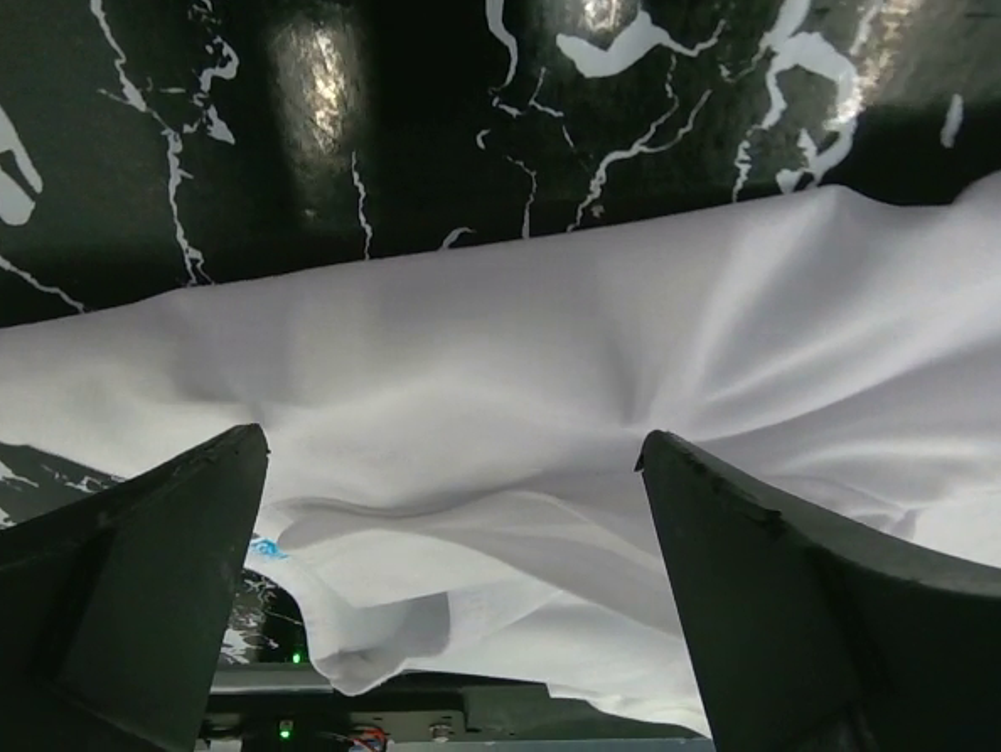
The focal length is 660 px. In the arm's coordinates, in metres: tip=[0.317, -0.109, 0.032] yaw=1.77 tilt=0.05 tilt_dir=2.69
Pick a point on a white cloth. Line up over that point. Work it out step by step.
White cloth: at (455, 405)
Spot straight below the gripper: (455, 416)
Gap right in the image: about 0.001 m
Gap up in the image: about 0.005 m
Image right, in the arm's axes = (cos(yaw), sin(yaw)) = (cos(1.77), sin(1.77)) = (-0.198, 0.980)
Image up, in the arm's axes = (-sin(yaw), cos(yaw)) = (-0.980, -0.198)
Move = gap right * image right + gap up * image up = 0.001 * (-0.198, 0.980) + 0.005 * (-0.980, -0.198) = (-0.005, 0.000) m
New position = tip + move = (0.317, -0.109) + (-0.005, 0.000) = (0.312, -0.109) m
Length of the move = sqrt((-0.005)^2 + 0.000^2) = 0.005 m
Lined up already (within 0.02 m)? 0.005 < 0.02, so yes
